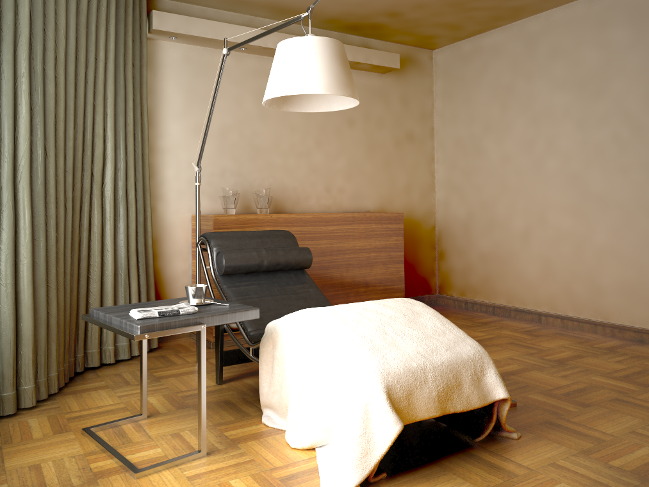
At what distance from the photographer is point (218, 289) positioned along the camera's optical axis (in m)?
3.10

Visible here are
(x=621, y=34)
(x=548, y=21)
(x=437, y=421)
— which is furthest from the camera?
(x=548, y=21)

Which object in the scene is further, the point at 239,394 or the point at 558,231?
the point at 558,231

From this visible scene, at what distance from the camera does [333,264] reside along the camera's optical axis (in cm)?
435

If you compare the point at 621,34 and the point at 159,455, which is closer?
the point at 159,455

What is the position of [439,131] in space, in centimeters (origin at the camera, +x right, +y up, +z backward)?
(111, 109, -540)

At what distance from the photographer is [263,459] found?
217cm

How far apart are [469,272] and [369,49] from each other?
2.18 meters

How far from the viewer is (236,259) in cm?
309

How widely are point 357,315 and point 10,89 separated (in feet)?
6.14

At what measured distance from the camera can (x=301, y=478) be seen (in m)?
2.02

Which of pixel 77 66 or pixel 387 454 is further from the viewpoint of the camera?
pixel 77 66

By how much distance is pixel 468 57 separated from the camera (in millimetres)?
5042

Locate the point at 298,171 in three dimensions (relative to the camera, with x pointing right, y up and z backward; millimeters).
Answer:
(-218, 598, -4656)

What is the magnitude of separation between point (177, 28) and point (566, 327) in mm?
3611

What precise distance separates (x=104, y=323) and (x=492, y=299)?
3609mm

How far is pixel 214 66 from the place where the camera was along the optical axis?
166 inches

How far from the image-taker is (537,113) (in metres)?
4.47

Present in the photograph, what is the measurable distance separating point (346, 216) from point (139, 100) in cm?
173

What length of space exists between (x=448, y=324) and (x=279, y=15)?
3.04 m

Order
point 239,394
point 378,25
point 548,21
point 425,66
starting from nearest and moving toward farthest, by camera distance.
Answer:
1. point 239,394
2. point 548,21
3. point 378,25
4. point 425,66

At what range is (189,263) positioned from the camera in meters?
4.20

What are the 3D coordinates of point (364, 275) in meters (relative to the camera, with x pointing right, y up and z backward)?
(0.31, -0.25, -4.51)
